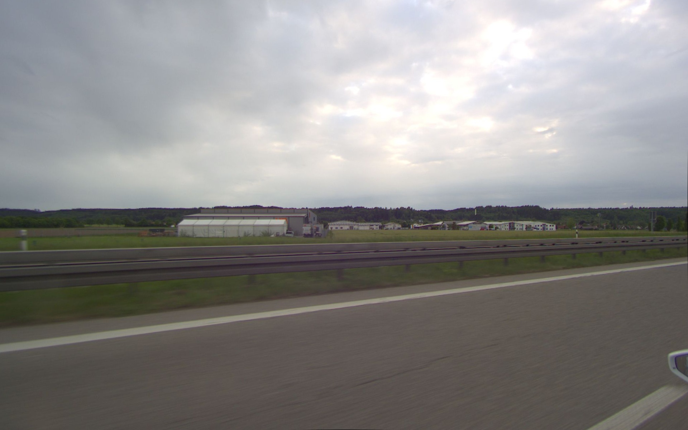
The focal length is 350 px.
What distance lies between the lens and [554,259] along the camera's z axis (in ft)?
41.1

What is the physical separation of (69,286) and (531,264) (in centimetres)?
1156

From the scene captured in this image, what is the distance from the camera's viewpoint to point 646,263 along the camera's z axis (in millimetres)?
13111

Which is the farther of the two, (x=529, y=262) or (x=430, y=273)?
(x=529, y=262)

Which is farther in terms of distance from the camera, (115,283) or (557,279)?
(557,279)

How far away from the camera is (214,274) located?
6.26 metres

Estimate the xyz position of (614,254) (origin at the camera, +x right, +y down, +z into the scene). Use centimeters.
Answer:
(1088, 145, 1432)

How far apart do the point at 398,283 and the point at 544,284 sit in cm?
362

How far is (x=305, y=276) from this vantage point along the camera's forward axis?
28.0ft

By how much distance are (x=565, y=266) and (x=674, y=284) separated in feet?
9.54

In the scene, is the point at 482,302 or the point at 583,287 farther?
the point at 583,287

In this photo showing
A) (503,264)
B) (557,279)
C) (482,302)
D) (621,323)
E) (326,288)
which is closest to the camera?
(621,323)

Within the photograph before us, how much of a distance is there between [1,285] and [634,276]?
45.0 feet

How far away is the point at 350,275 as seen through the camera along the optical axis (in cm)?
837

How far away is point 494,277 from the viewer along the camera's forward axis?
9.29 m

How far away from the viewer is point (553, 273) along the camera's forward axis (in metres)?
10.2

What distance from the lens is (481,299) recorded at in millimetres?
6685

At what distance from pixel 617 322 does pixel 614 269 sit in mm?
7585

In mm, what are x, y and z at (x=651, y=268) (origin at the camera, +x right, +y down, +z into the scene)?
(10267, 1631, 11877)

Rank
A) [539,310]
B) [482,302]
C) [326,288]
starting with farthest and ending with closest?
[326,288] → [482,302] → [539,310]

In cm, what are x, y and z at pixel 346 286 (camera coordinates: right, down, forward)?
(0, 141, 747)

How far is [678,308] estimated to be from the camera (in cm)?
620

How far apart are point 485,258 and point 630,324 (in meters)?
4.79
